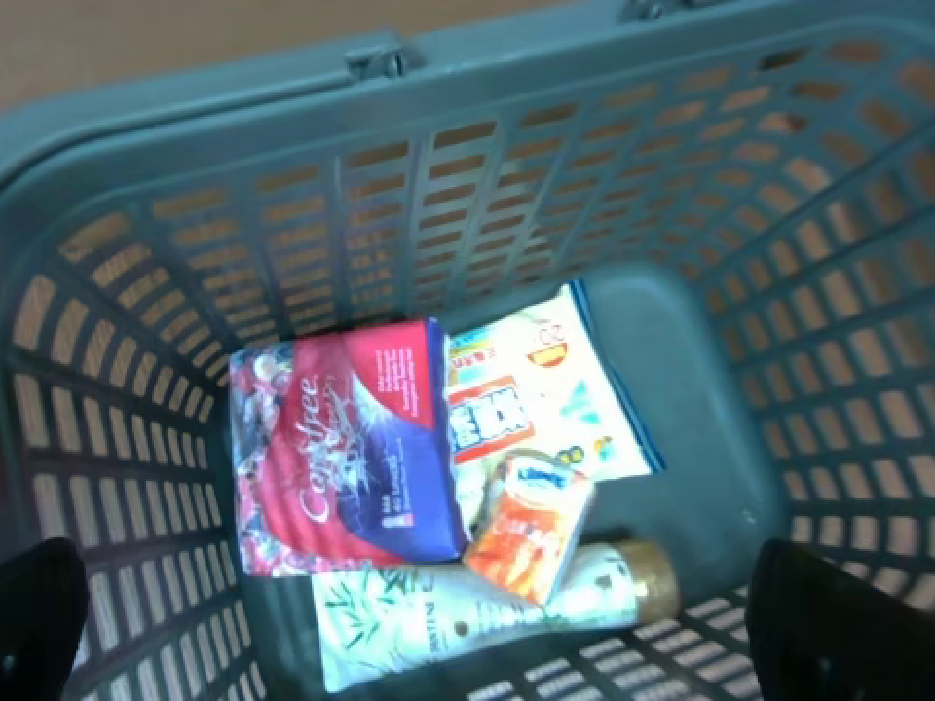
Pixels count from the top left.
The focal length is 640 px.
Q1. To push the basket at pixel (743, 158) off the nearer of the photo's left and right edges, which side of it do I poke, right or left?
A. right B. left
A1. B

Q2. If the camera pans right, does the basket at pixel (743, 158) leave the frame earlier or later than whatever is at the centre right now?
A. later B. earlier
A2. A

